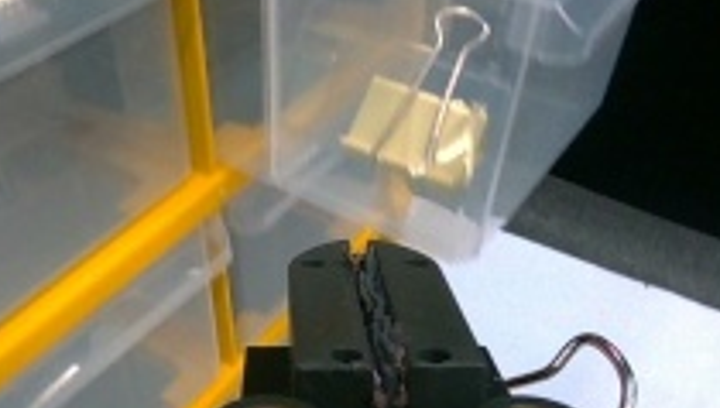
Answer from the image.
1. I need to know: is point 570,204 nearer the camera than point 138,97 is? Answer yes or no.
No.
2. I need to know: is point 663,258 nearer the camera than point 461,104 is? Answer yes or no.
No.
3. What's the straight distance from point 138,97 over to point 570,204?
Around 54.0 inches.
